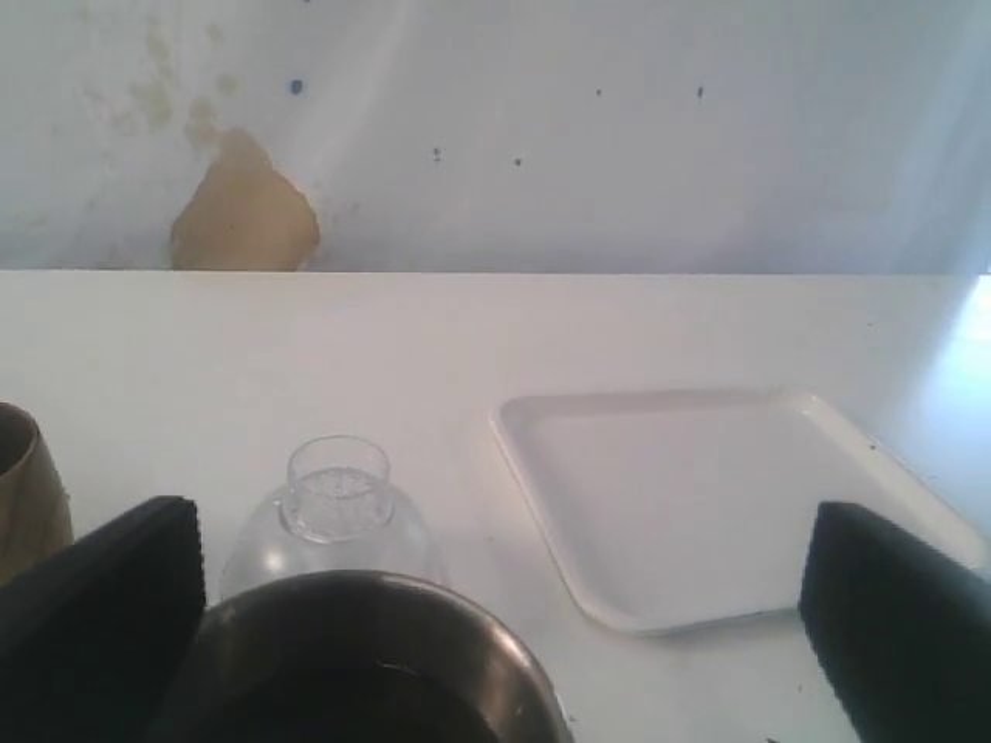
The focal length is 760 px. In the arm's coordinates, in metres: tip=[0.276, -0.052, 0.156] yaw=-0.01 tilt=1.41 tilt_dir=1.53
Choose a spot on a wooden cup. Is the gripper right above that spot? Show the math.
Wooden cup: pixel (24, 488)
Going straight down, the gripper lands: below the image
Gap right in the image: about -0.150 m
Gap up in the image: about 0.122 m
Image right, in the arm's axes = (cos(yaw), sin(yaw)) = (cos(-0.01), sin(-0.01)) = (1.000, -0.010)
Image up, in the arm's axes = (-sin(yaw), cos(yaw)) = (0.010, 1.000)
Move = gap right * image right + gap up * image up = -0.150 * (1.000, -0.010) + 0.122 * (0.010, 1.000) = (-0.149, 0.123) m
New position = tip + move = (0.276, -0.052) + (-0.149, 0.123) = (0.127, 0.071) m
Length of the move = sqrt((-0.149)^2 + 0.123^2) = 0.193 m
Lined up (within 0.02 m)? 0.193 >= 0.02, so no
